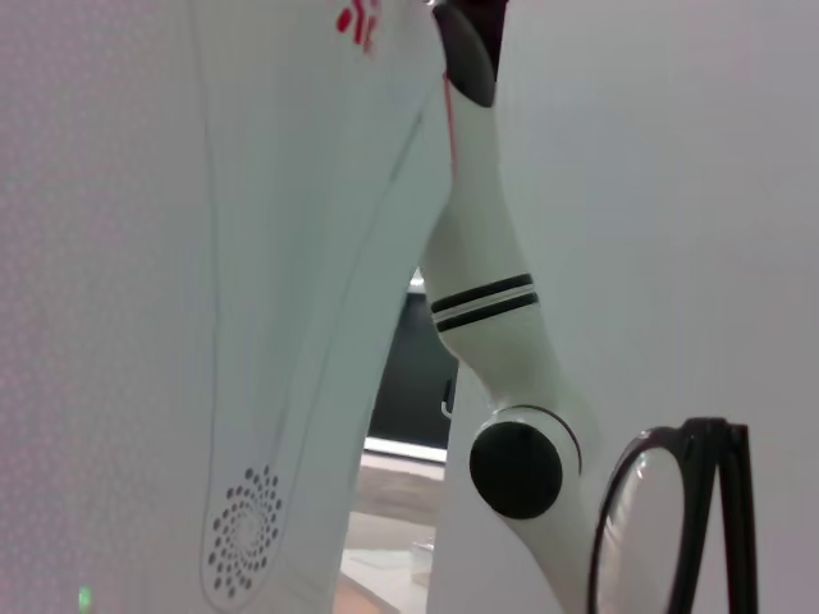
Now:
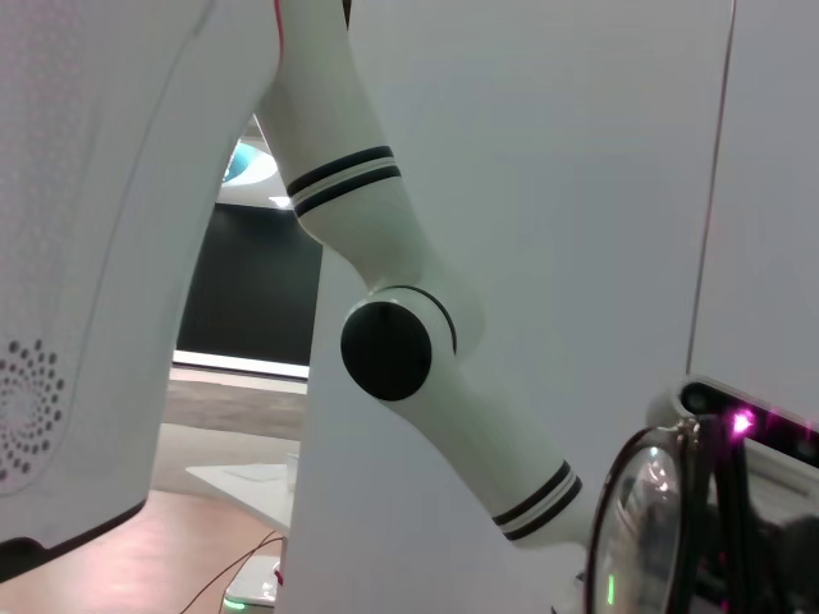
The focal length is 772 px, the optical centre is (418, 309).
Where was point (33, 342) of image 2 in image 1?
[263, 468]
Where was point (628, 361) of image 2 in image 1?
[784, 475]
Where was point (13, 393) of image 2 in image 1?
[245, 515]
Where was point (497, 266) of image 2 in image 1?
[640, 370]
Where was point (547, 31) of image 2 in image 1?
[692, 140]
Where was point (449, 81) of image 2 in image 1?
[593, 188]
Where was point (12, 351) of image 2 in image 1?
[247, 477]
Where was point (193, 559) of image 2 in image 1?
out of view
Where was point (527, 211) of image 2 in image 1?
[673, 316]
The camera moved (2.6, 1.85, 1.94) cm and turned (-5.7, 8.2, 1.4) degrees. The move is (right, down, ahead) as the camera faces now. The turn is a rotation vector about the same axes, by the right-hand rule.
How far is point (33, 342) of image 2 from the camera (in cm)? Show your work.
Match in image 1: (263, 468)
Lens distortion: small
Corrected for the turn = (263, 468) rotated by (5.7, -8.2, -1.4) degrees = (150, 399)
Shift in x = 150 - 33 = 117 px
Pixels from centre = 150 - 418 = -268 px
Depth = (focal length × move right - pixels from centre × move ahead) / shift = (772 × 2.6 - (-268) × 1.94) / 117 = (2007.2 - (-519.92)) / 117 = 2527.12 / 117 = 21.6 cm
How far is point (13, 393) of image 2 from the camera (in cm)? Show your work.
Match in image 1: (245, 515)
Lens distortion: small
Corrected for the turn = (245, 515) rotated by (5.7, -8.2, -1.4) degrees = (134, 447)
Shift in x = 134 - 13 = 121 px
Pixels from centre = 134 - 418 = -284 px
Depth = (focal length × move right - pixels from centre × move ahead) / shift = (772 × 2.6 - (-284) × 1.94) / 121 = (2007.2 - (-550.96)) / 121 = 2558.16 / 121 = 21.1 cm
